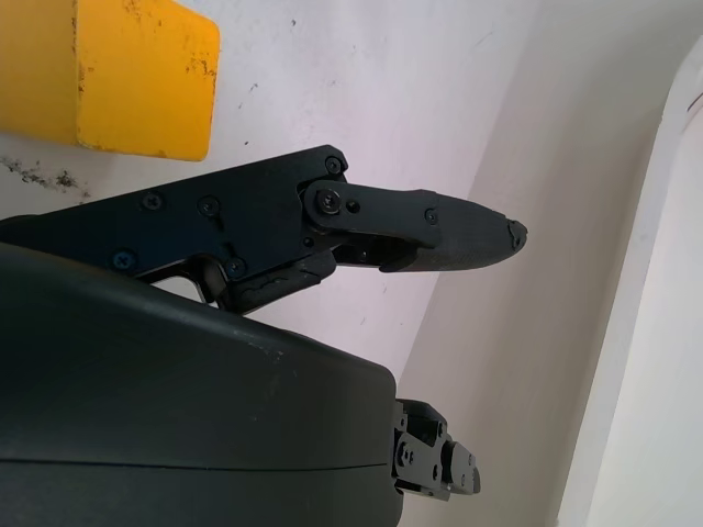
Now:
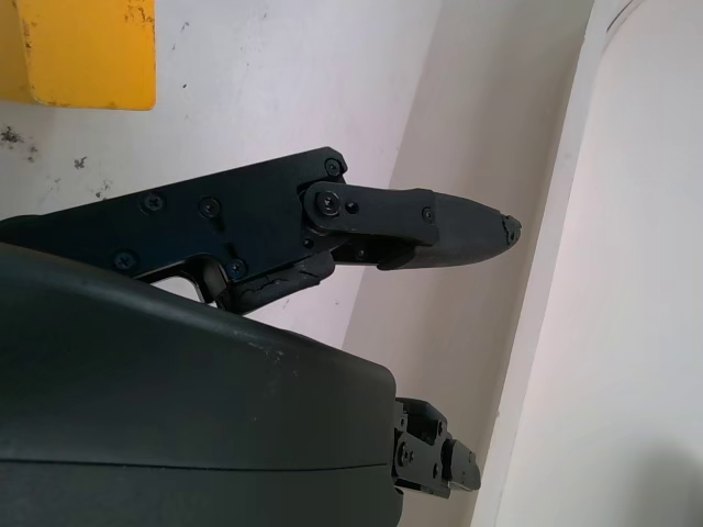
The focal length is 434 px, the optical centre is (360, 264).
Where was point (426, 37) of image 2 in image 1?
[493, 113]
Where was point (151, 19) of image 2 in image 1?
[213, 72]
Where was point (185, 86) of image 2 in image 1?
[246, 143]
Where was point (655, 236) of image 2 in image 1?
out of view
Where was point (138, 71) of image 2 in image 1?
[193, 122]
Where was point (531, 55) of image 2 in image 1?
[601, 133]
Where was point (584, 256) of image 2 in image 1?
[662, 348]
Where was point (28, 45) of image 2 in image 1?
[80, 89]
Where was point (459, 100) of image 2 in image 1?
[524, 174]
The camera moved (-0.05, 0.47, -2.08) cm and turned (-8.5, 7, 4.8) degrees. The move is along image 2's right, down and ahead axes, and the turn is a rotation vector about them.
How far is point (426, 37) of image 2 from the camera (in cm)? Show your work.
Match in image 1: (493, 113)
Lens distortion: small
Without the rotation = (493, 113) rotated by (8.5, -7, -4.8) degrees = (427, 33)
Parallax in y = 33 − 37 = -4 px, too small to triangulate
Depth by eye ≈ 71.2 cm
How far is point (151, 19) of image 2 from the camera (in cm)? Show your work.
Match in image 1: (213, 72)
Lens distortion: small
Without the rotation = (213, 72) rotated by (8.5, -7, -4.8) degrees = (114, -7)
Parallax in x = 114 − 151 = -37 px
Pixels from centre = 114 − 360 = -246 px
Depth = (focal length × move right − pixels from centre × move ahead) ÷ parallax = (434 × (-0.05) − (-246) × (-2.08)) ÷ (-37) = (-21.7 − 511.68) ÷ (-37) = -533.38 ÷ (-37) = 14.4 cm
